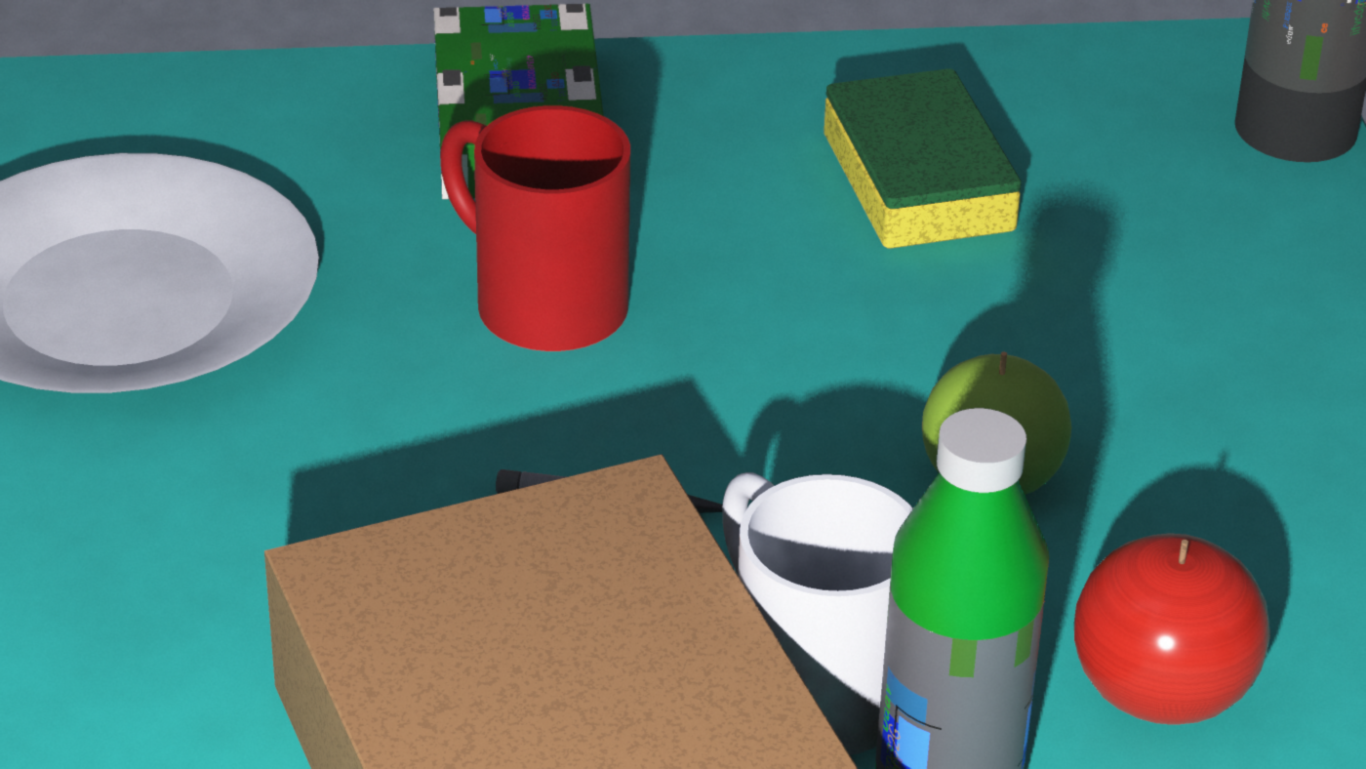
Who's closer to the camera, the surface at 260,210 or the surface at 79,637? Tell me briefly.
Closer: the surface at 79,637
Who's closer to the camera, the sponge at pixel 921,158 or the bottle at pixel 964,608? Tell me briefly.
Closer: the bottle
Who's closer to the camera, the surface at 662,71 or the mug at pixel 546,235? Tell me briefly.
Closer: the mug at pixel 546,235
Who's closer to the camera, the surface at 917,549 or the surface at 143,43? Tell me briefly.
Closer: the surface at 917,549
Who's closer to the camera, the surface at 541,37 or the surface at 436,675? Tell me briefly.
Closer: the surface at 436,675
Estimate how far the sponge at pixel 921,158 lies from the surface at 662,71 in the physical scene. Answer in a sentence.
My estimate is 17 centimeters.
